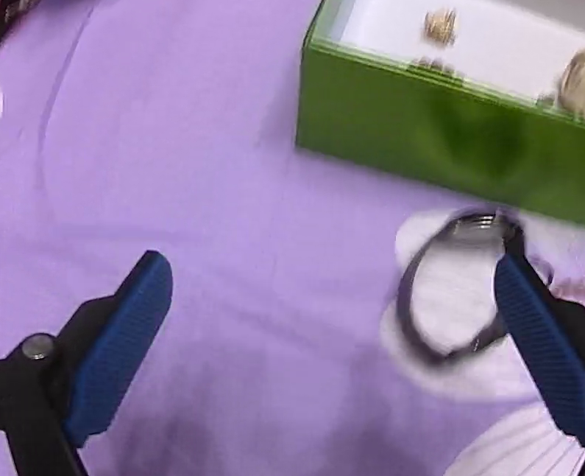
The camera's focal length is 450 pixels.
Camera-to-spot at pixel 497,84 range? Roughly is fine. ~259 mm
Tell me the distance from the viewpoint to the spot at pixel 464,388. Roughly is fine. ~181 mm
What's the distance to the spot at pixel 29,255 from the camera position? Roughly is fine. ~195 mm
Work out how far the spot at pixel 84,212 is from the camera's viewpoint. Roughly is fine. ~207 mm
